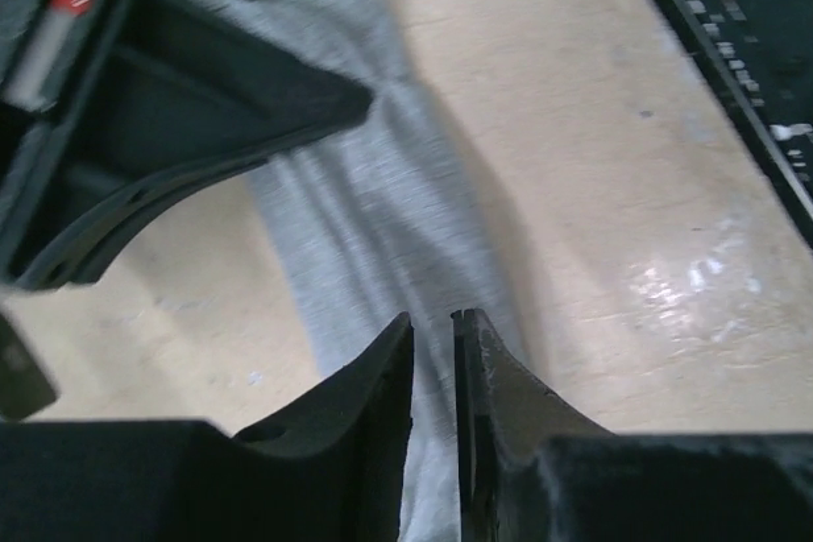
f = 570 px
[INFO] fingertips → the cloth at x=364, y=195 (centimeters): 8
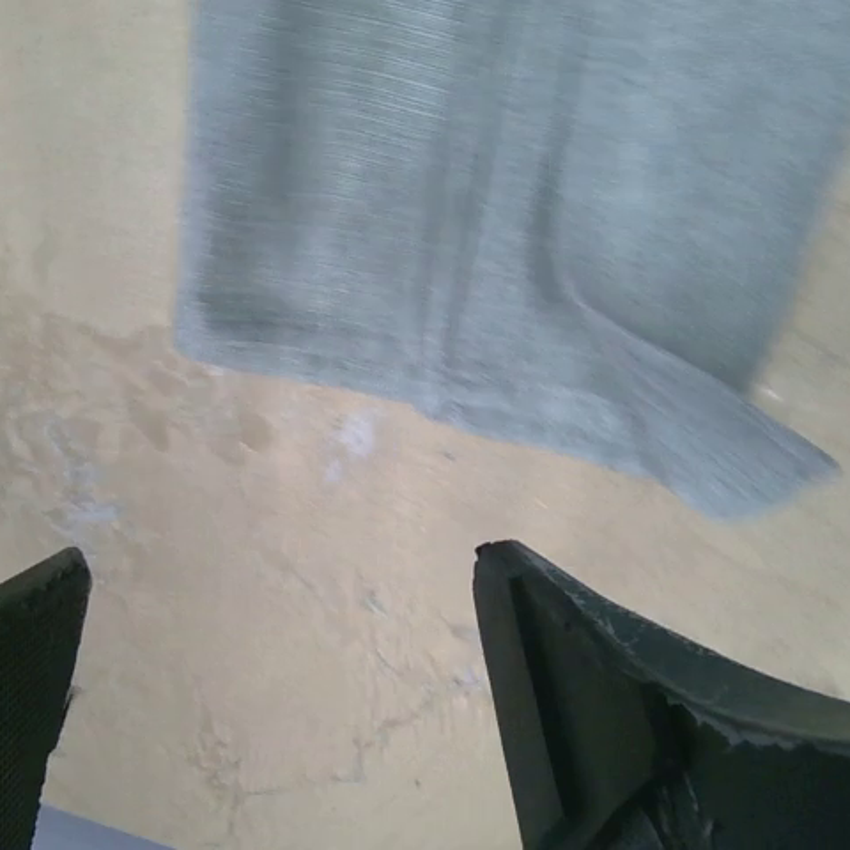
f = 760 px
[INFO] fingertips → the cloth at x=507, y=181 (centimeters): 12
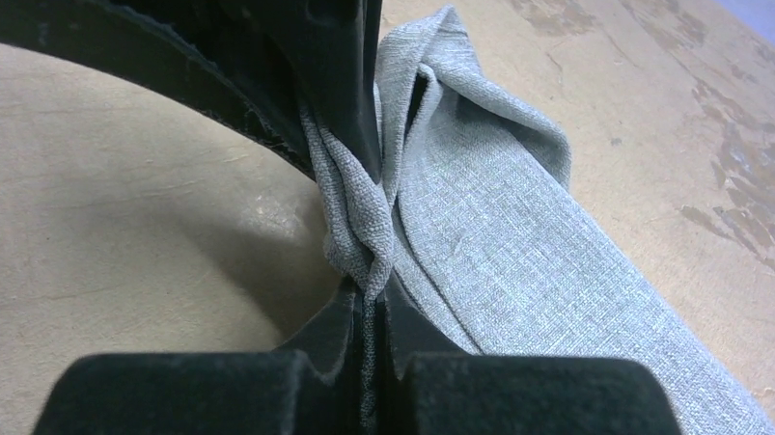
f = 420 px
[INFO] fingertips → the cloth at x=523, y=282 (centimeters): 6
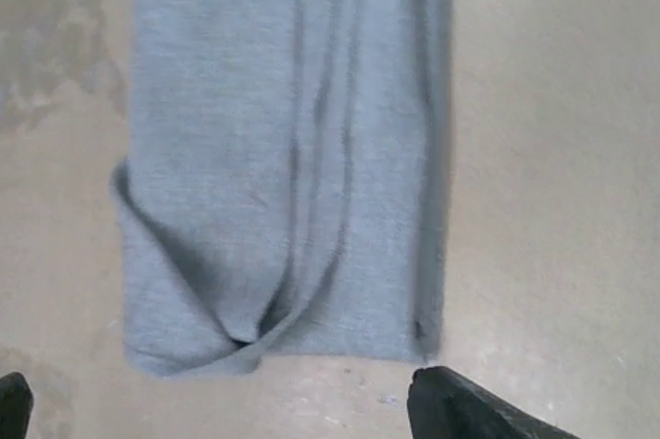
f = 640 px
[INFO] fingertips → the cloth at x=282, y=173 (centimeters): 15
